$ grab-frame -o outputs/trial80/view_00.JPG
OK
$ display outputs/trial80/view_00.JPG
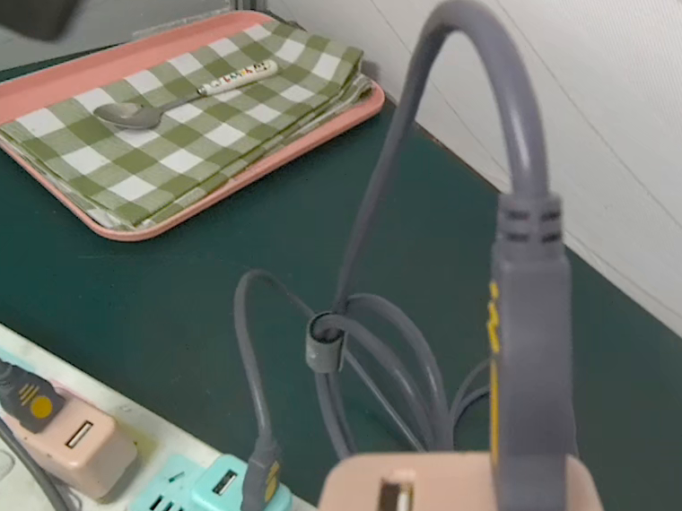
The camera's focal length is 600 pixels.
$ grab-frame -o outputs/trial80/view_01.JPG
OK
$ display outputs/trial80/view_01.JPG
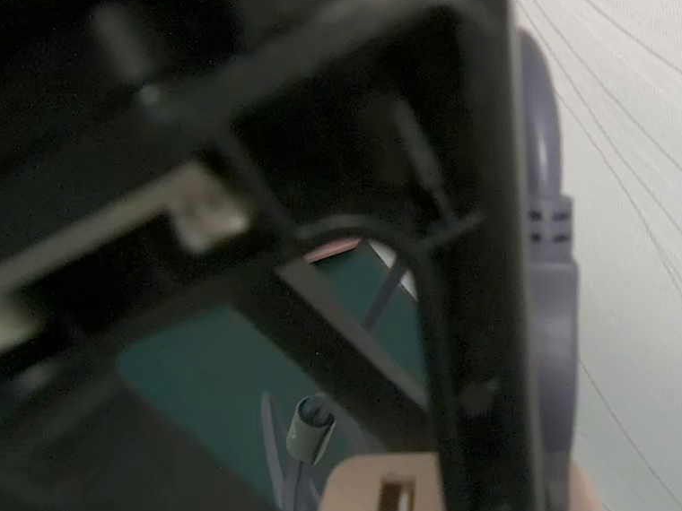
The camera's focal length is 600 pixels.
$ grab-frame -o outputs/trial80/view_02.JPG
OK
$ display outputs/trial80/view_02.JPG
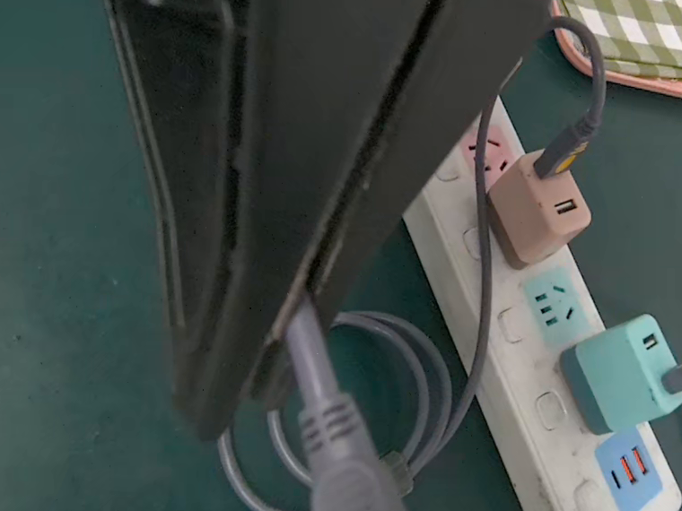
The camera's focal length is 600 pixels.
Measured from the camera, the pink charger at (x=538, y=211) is 267 mm away.
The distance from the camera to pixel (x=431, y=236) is 300 mm.
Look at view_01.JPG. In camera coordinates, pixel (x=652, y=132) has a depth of 481 mm.
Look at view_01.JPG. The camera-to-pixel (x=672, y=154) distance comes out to 471 mm.
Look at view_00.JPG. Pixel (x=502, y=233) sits 75 mm from the camera.
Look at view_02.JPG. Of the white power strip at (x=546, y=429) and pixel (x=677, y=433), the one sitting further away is pixel (x=677, y=433).
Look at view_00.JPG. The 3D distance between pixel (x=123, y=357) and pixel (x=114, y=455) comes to 117 mm.
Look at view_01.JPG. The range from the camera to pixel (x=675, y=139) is 468 mm.
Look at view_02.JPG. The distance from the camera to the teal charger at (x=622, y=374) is 256 mm.
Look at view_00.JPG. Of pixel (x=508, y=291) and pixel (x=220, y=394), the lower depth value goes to pixel (x=508, y=291).
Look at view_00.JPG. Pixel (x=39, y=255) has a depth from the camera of 478 mm.
